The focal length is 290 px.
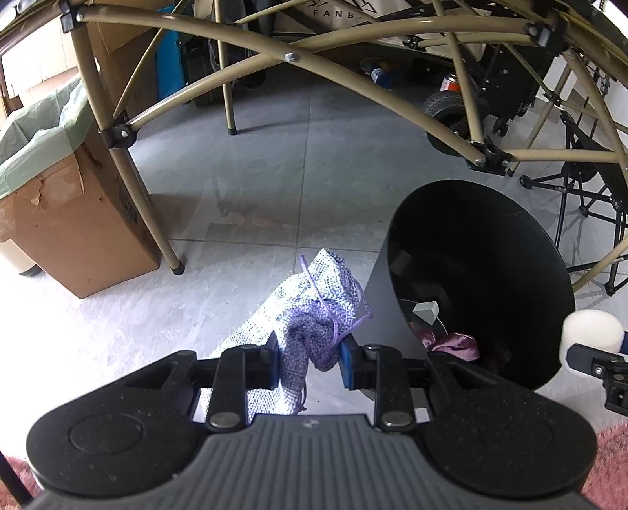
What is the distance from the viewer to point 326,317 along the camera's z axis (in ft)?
0.43

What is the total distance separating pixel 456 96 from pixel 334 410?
0.78 meters

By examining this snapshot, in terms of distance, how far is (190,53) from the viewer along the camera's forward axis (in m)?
0.64

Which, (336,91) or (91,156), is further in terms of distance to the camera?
(336,91)

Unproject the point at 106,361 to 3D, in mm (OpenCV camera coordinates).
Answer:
(-365, 178, 405)

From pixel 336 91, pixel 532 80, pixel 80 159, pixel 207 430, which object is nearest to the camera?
pixel 207 430

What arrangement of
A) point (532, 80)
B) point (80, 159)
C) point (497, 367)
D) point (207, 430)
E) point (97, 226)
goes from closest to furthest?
point (207, 430)
point (80, 159)
point (497, 367)
point (97, 226)
point (532, 80)

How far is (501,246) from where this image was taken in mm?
308

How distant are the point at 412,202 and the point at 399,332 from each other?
12.8cm

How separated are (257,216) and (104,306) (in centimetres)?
36.0

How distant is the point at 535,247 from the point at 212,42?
29.57 inches

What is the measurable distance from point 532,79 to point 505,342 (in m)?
0.80

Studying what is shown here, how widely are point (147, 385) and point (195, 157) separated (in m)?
0.71

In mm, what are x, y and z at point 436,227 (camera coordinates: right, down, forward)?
(149, -41, 328)

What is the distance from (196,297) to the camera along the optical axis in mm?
485

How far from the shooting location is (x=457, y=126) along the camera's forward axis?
63.6 cm

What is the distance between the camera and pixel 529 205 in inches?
26.13

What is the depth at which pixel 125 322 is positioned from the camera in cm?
44.7

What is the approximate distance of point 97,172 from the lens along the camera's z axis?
0.30 meters

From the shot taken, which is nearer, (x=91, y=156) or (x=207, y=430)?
(x=207, y=430)

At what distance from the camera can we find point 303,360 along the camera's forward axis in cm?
12.5

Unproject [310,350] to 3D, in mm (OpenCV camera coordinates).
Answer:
(-1, 40, 130)
